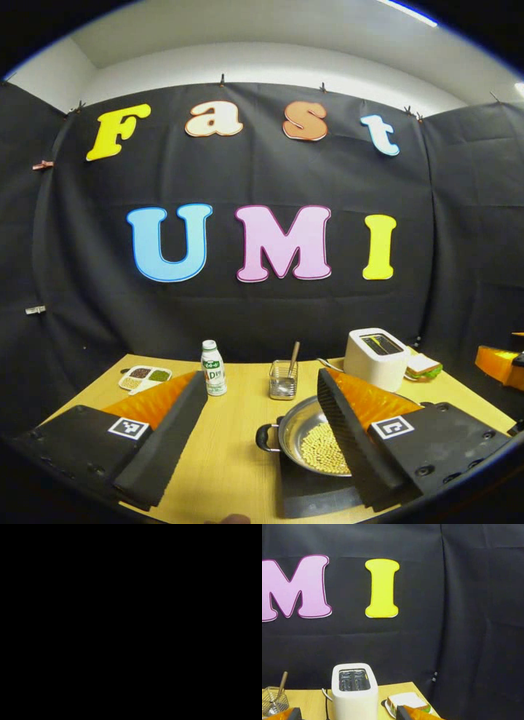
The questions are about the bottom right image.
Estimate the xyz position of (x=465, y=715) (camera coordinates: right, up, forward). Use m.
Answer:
(0.446, -0.572, 0.894)

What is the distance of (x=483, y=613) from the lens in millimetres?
880

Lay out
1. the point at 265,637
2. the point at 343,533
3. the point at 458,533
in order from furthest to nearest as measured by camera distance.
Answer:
the point at 458,533 > the point at 343,533 > the point at 265,637

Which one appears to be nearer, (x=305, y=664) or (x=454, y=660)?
(x=305, y=664)

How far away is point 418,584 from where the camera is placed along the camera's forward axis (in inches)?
40.01

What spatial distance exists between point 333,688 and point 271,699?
0.265 meters

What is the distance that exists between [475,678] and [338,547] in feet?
3.341

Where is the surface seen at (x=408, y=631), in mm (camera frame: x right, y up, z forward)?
(88, -59, 1024)

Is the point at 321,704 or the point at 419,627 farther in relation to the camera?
the point at 419,627

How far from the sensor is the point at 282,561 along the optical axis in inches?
28.95

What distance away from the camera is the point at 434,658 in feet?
3.651

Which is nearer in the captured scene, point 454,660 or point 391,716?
point 391,716

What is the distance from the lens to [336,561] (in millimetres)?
837

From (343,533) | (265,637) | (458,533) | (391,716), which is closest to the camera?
(391,716)

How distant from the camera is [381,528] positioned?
90.4cm

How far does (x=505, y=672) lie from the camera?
2.445 ft

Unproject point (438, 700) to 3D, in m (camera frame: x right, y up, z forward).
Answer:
(0.317, -0.546, 1.082)

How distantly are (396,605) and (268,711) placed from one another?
2.628ft

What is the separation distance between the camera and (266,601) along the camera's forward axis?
0.728 m

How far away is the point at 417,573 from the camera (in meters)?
1.008

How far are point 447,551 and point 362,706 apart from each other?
3.434ft

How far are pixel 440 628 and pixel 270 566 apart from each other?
99.4 cm

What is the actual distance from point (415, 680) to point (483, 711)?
473 mm
